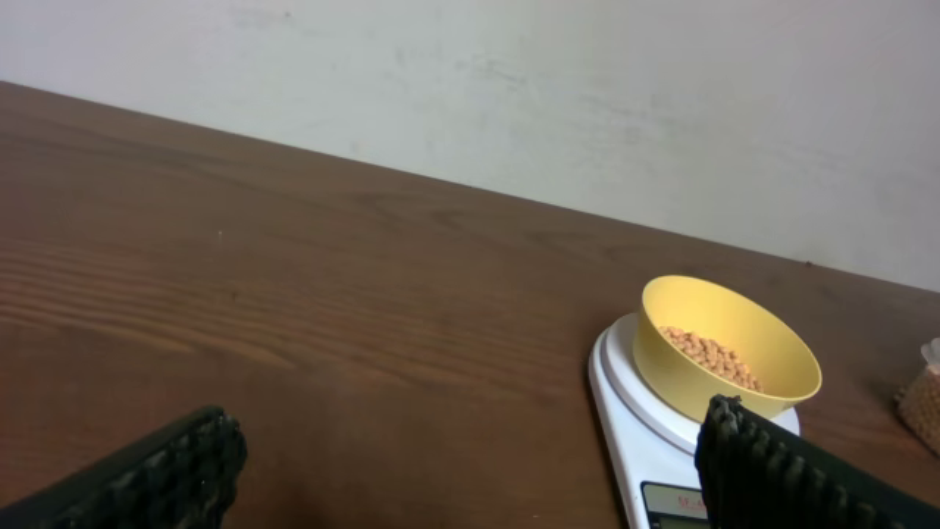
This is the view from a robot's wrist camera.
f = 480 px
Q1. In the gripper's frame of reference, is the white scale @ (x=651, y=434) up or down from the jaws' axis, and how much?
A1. 6.2 inches down

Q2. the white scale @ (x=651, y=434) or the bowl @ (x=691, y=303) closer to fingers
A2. white scale

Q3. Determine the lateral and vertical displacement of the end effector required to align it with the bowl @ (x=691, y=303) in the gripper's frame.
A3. 6.7 inches right, then 4.6 inches down

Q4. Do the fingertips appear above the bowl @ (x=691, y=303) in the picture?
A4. no

